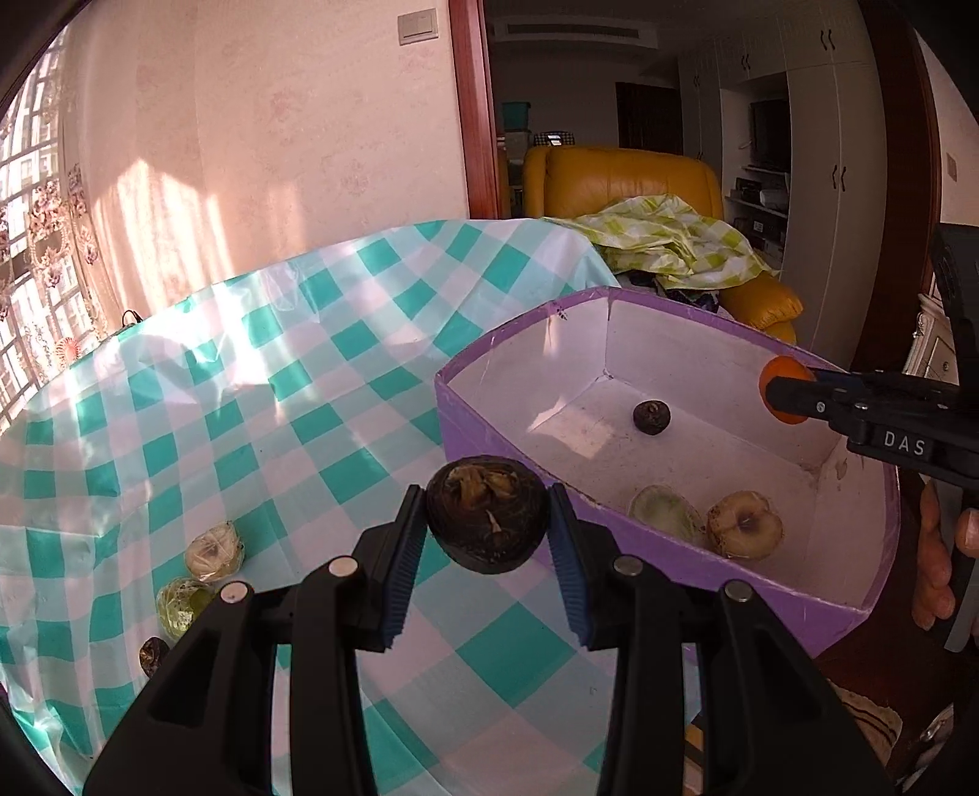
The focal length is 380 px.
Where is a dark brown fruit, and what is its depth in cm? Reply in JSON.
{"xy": [487, 507], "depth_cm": 10.6}
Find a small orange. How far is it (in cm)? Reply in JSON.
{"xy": [783, 366], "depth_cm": 16.3}
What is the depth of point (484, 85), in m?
0.572
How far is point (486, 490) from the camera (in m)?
0.109
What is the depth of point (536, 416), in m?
0.376
